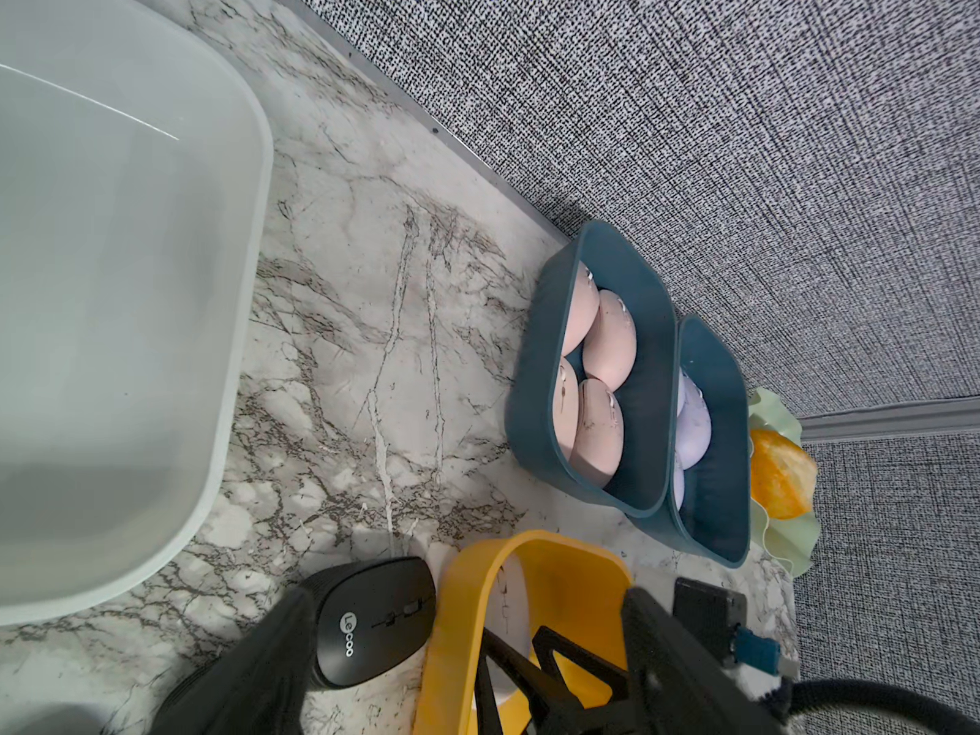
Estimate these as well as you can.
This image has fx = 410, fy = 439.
Measured against the translucent white tub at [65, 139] and the black mouse, the gripper tips sit closer to the black mouse.
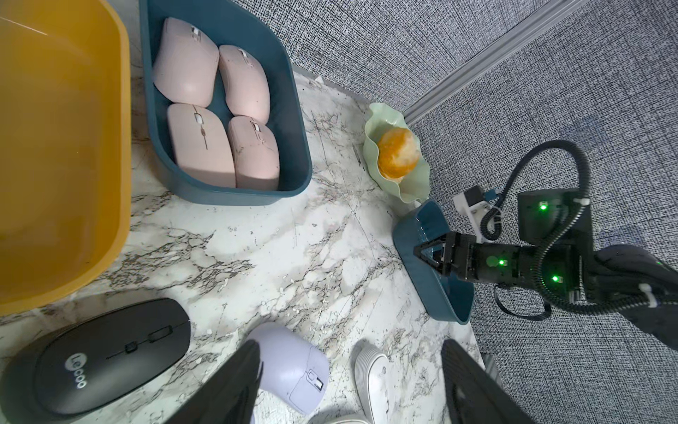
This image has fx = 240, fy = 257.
Measured against the black mouse at [85, 364] and the yellow tub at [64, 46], the gripper tips sit closer to the black mouse.
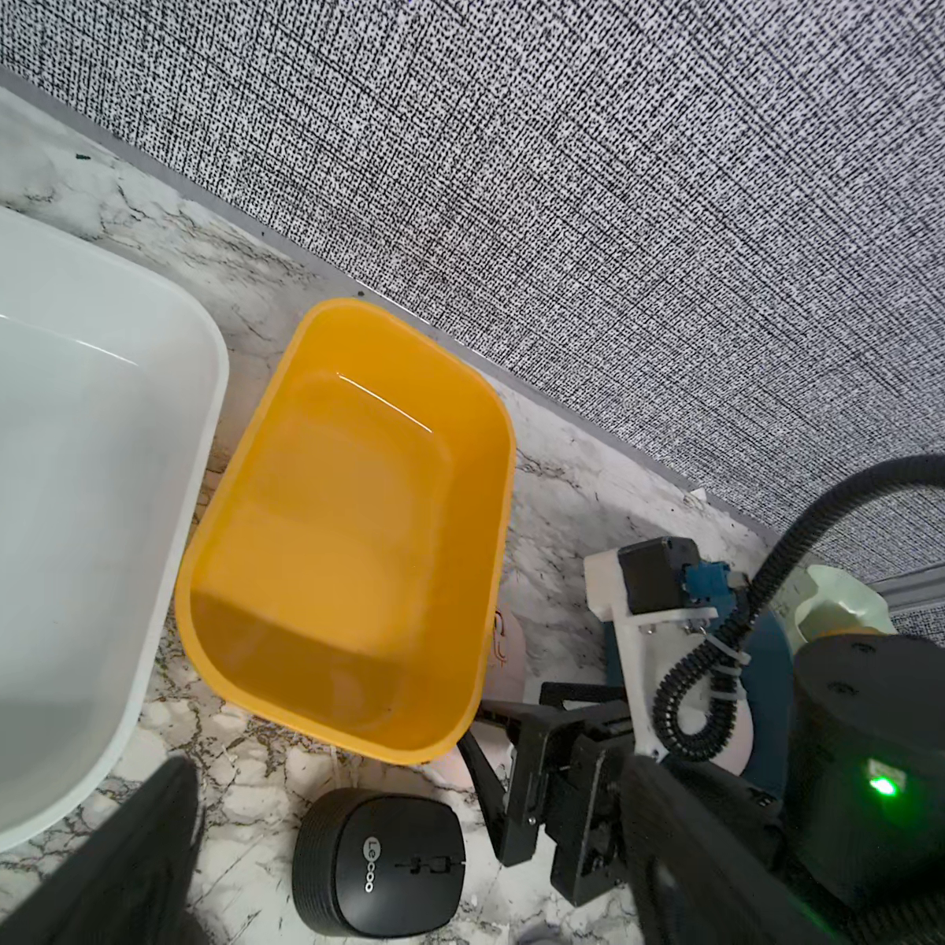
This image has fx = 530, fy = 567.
Measured against the yellow tub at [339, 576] and the black mouse, the gripper tips sit closer to the black mouse.
